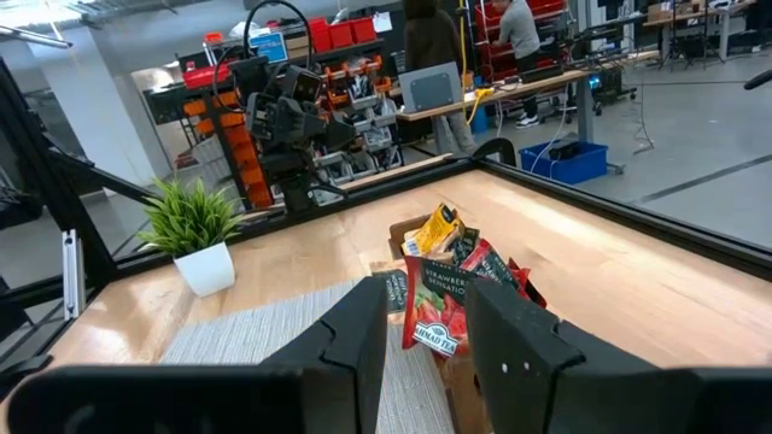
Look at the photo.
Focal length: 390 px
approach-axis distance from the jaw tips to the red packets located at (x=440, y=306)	0.14 metres
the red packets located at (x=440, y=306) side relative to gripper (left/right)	right
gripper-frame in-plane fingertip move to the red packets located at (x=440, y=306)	right by 0.03 metres / down by 0.10 metres
